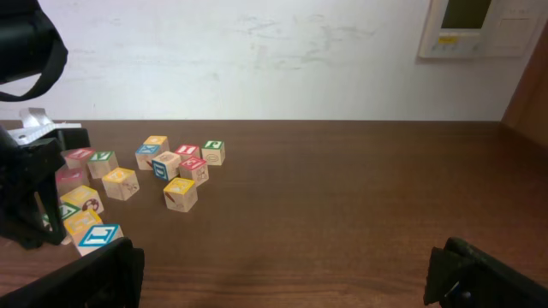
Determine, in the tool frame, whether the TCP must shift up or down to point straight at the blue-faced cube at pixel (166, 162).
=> Down.
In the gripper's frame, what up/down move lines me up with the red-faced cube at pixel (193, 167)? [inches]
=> Down 4.4 in.
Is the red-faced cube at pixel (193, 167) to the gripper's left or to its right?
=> Left.
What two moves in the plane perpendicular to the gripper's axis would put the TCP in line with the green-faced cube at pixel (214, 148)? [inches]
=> Left 3.7 in, then down 4.2 in.
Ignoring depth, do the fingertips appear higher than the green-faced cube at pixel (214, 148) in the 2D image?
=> No.
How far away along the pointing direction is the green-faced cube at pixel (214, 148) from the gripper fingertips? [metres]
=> 0.337 m.
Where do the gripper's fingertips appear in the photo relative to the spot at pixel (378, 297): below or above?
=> Above.
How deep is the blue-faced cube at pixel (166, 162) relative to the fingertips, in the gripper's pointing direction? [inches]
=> 11.5 in.
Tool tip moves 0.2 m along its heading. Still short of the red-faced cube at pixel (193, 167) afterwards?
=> Yes.
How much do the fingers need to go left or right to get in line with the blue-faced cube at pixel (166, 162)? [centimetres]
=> Left 15.6 cm.
